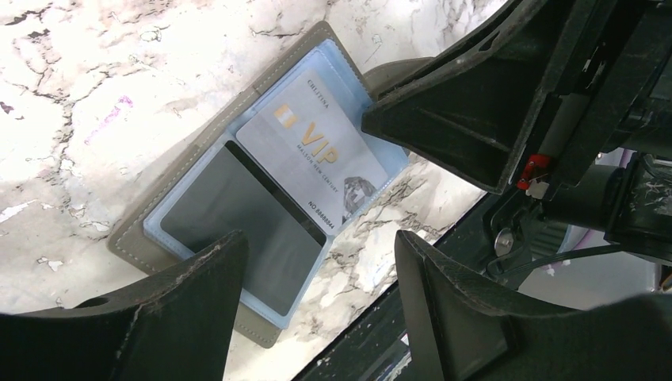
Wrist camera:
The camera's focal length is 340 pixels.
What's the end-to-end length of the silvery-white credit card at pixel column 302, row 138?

3.3 inches

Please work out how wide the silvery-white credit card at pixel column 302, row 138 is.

2.1 inches

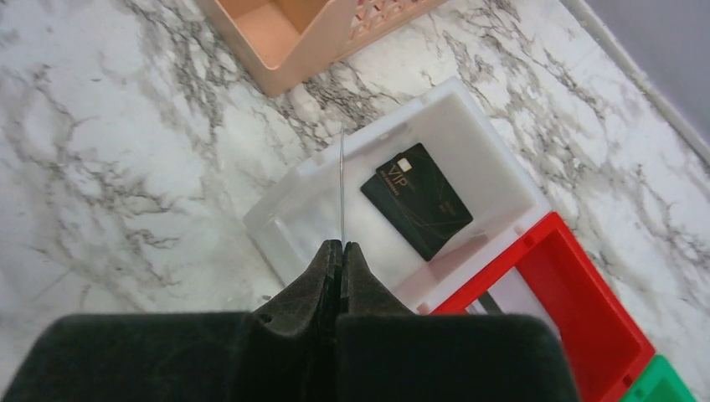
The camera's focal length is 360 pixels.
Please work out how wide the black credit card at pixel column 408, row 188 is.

3.4 inches

